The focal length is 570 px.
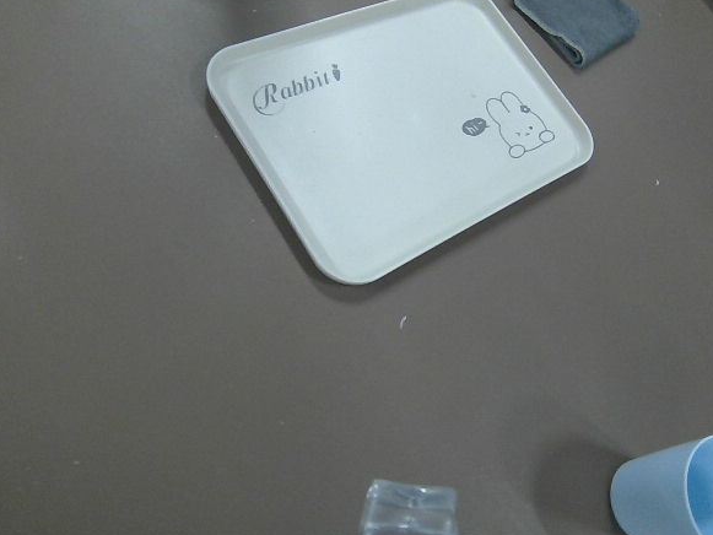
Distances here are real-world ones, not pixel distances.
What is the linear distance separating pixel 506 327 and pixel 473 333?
30 mm

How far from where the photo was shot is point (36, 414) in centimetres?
33.2

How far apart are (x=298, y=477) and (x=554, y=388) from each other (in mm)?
206

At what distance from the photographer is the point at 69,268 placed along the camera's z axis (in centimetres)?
36.8

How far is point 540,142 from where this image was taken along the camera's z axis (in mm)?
526

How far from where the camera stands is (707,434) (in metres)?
0.46

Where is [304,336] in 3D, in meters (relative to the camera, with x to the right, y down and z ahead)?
(-0.036, 0.048, 0.395)

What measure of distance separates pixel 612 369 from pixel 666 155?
252 mm

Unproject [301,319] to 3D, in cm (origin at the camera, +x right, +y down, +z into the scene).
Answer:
(-3.8, 3.6, 39.9)

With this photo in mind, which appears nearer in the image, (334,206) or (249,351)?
(249,351)

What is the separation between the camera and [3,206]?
37.0cm

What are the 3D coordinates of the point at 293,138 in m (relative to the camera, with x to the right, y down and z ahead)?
(-0.049, -0.102, 0.451)

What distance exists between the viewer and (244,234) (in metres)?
0.41

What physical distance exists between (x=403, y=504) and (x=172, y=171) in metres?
0.31

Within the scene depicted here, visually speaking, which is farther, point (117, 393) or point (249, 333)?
point (249, 333)

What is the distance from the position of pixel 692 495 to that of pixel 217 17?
1.709 ft

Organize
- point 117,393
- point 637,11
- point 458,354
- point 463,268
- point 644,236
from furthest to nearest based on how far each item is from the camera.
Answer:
point 637,11, point 644,236, point 463,268, point 458,354, point 117,393

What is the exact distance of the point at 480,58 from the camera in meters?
0.55

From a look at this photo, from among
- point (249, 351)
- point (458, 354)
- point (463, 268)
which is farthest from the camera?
point (463, 268)

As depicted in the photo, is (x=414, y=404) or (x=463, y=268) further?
(x=463, y=268)

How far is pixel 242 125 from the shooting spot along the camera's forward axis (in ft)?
1.43

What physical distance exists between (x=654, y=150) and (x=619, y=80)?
0.283 feet

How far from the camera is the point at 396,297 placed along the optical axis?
426 mm
